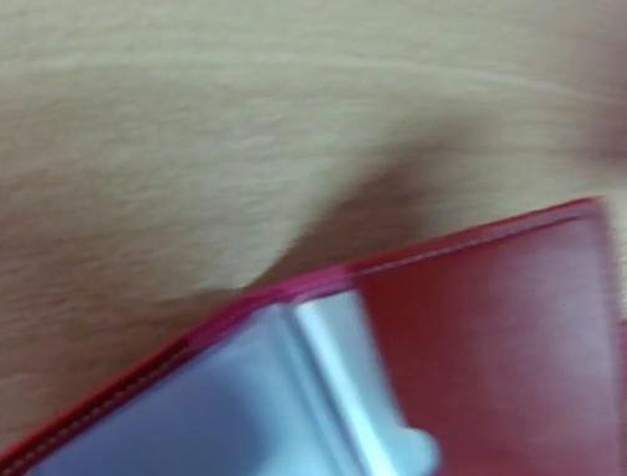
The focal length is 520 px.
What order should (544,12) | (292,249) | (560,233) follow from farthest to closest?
(544,12), (292,249), (560,233)

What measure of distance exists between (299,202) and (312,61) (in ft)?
0.110

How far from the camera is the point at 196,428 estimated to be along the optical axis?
0.330 ft

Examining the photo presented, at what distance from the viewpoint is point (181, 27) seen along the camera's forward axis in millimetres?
105

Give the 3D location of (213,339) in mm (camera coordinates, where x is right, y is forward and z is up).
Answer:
(-21, 107, -21)

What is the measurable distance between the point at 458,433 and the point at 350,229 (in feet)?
0.179

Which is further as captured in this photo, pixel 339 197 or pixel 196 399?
pixel 339 197

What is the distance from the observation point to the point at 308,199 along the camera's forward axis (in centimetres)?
12.2

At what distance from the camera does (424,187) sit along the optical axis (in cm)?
13.5

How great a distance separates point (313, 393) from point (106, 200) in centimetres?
6.0

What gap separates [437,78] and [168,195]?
7.7 cm

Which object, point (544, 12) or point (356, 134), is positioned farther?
point (544, 12)

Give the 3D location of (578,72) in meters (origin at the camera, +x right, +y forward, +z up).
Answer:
(0.090, 0.159, 0.060)

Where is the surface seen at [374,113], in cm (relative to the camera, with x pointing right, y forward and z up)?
(1.5, 12.7, 3.1)

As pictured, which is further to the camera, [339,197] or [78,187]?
[339,197]

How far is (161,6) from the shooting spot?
0.103m

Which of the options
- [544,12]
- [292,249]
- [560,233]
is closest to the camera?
[560,233]

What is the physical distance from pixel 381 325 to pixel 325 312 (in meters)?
0.012

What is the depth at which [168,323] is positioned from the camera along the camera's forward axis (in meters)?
0.110

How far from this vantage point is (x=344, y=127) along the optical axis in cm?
12.4

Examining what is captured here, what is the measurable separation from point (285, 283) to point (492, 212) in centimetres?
6.7

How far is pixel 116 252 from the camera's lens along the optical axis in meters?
0.105

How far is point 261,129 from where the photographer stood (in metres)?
0.116
